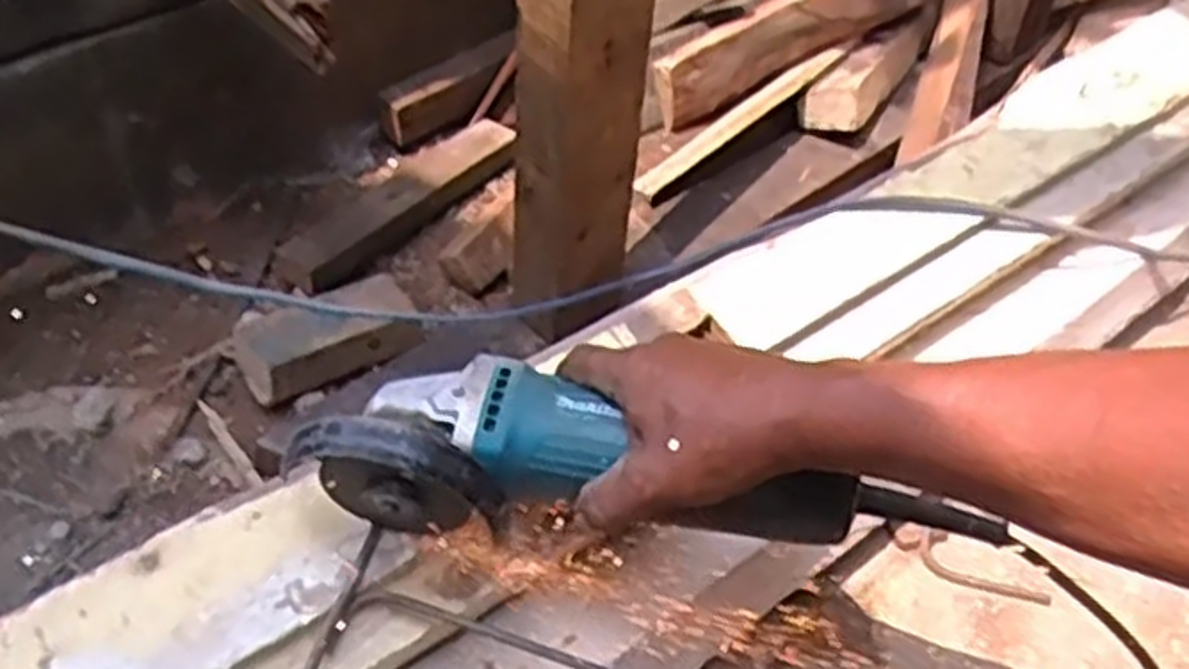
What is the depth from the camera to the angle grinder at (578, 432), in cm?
56.7
